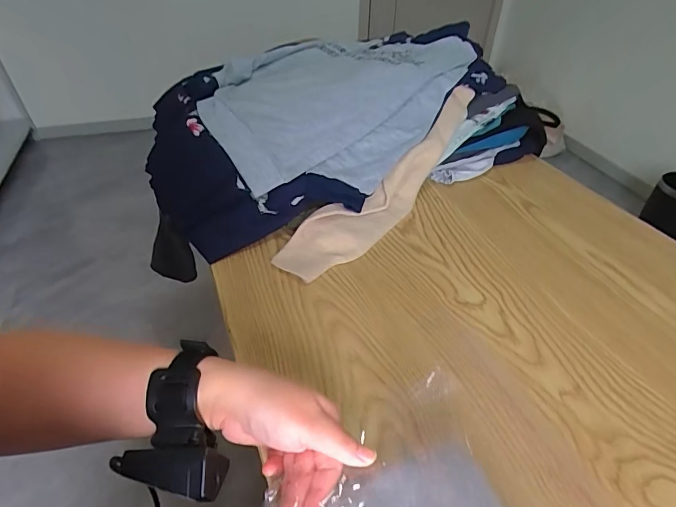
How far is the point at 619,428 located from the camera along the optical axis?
0.370 meters

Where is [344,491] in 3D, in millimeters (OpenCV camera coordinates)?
(4, 166, 293)

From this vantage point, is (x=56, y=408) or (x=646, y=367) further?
(x=646, y=367)

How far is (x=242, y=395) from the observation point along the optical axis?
290mm

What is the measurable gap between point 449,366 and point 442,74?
0.489 m

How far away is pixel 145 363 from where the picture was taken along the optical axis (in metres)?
0.306

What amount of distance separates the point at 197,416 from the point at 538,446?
0.276 m

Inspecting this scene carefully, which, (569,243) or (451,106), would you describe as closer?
(569,243)

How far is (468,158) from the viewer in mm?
706

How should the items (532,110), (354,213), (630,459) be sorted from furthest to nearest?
(532,110) > (354,213) > (630,459)

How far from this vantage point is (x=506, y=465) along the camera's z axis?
1.122ft

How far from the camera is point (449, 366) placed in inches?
16.43

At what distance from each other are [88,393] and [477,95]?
71.7 centimetres

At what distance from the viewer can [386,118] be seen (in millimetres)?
637

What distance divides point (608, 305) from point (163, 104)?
0.844 m

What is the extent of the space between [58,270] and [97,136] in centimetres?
86.3

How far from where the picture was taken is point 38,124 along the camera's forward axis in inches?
89.52

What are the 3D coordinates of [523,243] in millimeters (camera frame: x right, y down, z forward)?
(253, -14, 575)

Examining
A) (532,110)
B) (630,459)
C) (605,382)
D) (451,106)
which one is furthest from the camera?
(532,110)

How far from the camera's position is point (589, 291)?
0.499 meters

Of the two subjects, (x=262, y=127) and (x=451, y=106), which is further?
(x=451, y=106)

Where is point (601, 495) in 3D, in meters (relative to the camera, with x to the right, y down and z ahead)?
(0.202, 0.186, 0.323)

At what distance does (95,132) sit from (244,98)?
1.901 m
